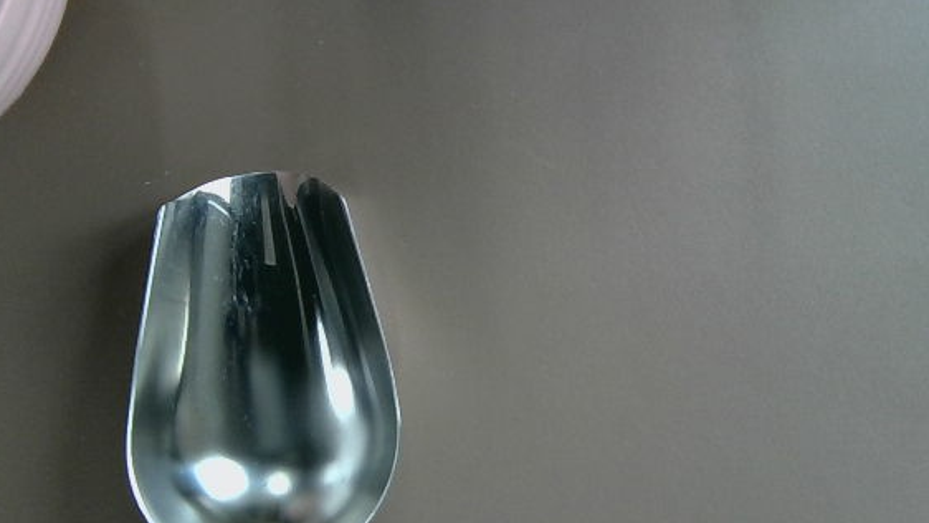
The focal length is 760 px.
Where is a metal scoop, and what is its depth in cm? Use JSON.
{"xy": [263, 426], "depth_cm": 28.9}
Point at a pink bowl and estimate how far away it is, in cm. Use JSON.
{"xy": [17, 33], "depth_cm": 22.1}
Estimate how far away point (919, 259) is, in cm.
32.6
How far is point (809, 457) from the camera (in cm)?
32.8
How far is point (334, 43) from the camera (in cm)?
30.7
